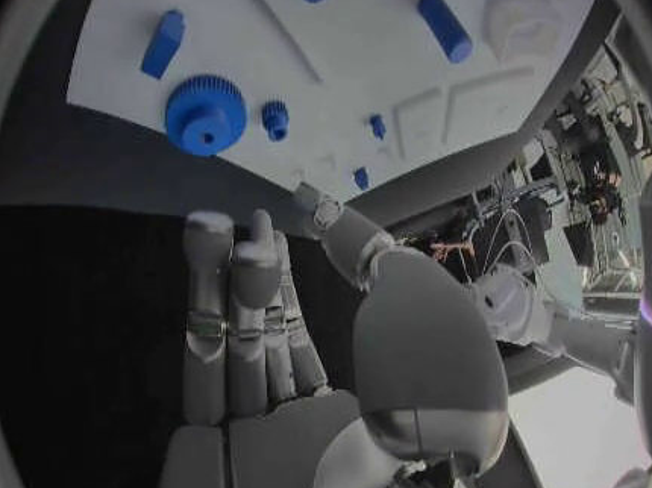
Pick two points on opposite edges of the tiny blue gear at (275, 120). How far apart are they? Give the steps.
True size ≈ 2.7 cm
Endpoints: (275, 100), (275, 141)
Size in pixels = 141 - 100 = 41 px
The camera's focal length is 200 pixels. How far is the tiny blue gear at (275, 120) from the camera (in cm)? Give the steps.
Depth = focal length × true size / size in pixels = 200 × 2.7 / 41 = 13.2 cm
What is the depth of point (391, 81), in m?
0.141
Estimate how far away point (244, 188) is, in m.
0.253
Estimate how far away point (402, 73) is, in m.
0.133
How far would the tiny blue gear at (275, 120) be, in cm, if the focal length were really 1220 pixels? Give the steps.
Depth = focal length × true size / size in pixels = 1220 × 2.7 / 41 = 80.3 cm
